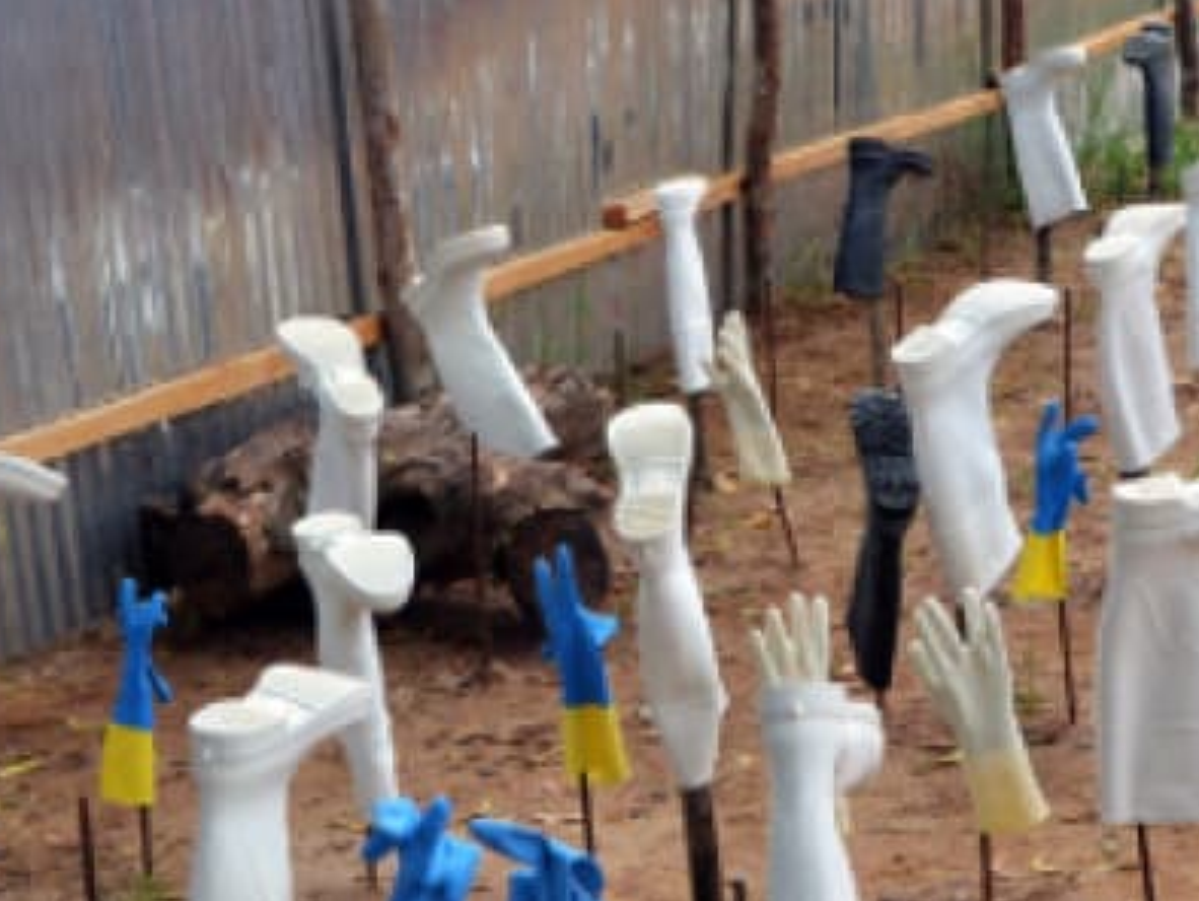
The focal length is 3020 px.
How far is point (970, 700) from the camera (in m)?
4.625
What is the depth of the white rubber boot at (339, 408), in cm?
566.0
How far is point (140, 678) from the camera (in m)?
5.023
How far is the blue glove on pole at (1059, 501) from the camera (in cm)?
561.7
